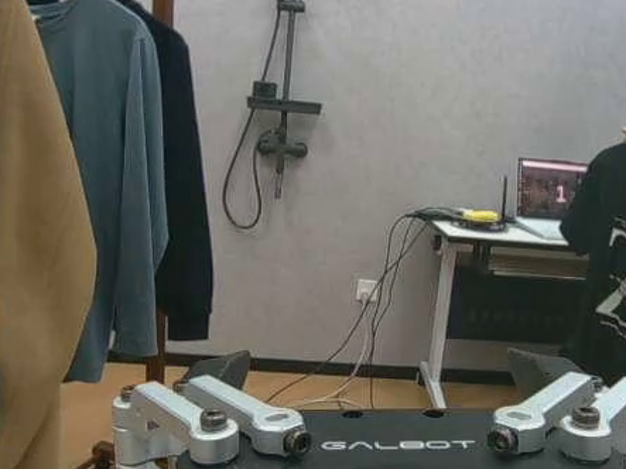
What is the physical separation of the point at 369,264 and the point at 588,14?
1215 millimetres

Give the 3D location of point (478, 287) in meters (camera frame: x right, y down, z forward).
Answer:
(0.590, 0.188, 1.799)

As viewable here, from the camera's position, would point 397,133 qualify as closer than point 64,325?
No

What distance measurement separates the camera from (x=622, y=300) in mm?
1025

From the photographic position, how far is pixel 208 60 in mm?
1786

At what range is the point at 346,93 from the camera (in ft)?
5.97

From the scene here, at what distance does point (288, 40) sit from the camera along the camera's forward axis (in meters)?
1.74

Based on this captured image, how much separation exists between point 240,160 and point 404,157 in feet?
1.97

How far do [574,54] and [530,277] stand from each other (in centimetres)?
88.0

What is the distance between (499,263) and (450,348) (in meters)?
0.59

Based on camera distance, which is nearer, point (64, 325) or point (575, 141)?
point (64, 325)

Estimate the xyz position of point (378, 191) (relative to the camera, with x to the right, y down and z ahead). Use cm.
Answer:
(24.4, -16.1, 189.5)

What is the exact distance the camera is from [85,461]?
1.39 m

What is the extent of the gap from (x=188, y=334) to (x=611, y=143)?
5.608 feet

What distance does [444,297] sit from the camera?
5.931 feet

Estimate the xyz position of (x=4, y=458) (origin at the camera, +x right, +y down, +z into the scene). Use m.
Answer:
(-0.344, 0.250, 0.590)

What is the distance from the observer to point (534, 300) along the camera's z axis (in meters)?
1.81

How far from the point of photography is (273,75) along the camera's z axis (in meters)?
1.80

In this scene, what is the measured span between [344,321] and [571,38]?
135.0 cm

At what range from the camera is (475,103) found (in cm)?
182.8

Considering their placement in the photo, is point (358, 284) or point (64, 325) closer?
point (64, 325)
